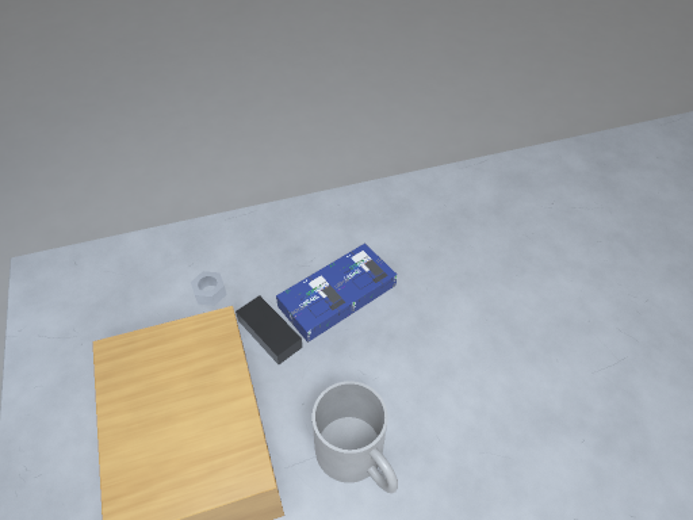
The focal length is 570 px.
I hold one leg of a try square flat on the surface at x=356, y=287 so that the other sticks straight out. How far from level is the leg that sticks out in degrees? 90
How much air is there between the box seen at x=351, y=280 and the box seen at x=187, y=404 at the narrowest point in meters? 0.07
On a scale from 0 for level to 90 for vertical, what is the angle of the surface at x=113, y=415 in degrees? 0
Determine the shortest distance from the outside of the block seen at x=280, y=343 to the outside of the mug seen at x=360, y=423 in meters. 0.09
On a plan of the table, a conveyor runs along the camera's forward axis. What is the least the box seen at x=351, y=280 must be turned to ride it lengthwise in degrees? 52
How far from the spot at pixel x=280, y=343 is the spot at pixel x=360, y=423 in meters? 0.13
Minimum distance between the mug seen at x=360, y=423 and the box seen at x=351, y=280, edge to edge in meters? 0.10
